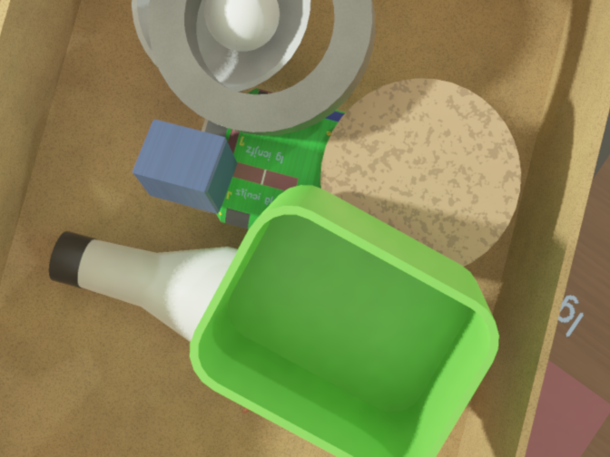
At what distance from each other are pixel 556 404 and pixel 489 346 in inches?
7.88

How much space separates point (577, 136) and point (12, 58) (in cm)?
29.4

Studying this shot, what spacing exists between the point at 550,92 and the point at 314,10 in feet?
0.506

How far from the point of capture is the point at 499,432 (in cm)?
48.7

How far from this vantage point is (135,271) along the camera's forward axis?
0.525 meters

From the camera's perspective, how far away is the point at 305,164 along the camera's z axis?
492 millimetres

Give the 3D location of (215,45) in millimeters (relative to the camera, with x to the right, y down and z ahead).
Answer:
(-50, -102, 525)

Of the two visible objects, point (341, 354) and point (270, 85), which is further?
point (270, 85)

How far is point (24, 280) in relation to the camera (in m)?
0.562

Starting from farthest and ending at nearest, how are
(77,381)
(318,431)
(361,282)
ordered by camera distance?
(77,381) > (361,282) > (318,431)

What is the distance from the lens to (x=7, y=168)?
1.696ft

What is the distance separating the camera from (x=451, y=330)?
47.5cm

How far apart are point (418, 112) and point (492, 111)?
0.038 m

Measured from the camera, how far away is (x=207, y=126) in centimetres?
49.5

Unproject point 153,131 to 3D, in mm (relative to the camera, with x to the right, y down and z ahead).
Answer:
(-75, -49, 467)

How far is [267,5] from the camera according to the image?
1.597 ft

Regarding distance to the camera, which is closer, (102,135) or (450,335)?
(450,335)
